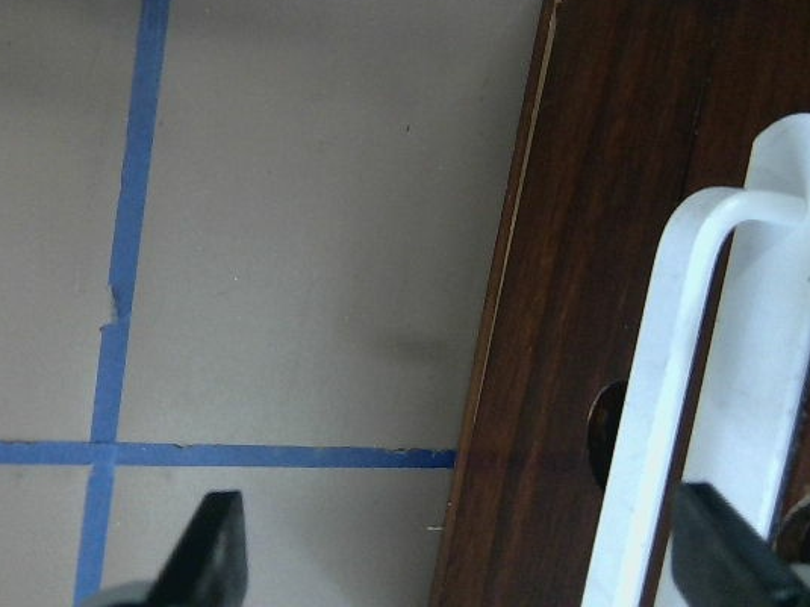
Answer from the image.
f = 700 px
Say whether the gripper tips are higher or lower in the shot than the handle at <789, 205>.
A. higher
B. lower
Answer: B
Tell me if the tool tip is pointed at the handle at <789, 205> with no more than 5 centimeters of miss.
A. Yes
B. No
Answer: B
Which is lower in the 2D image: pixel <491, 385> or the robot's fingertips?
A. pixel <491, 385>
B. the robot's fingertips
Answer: B
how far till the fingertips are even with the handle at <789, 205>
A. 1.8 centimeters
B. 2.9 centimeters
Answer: A
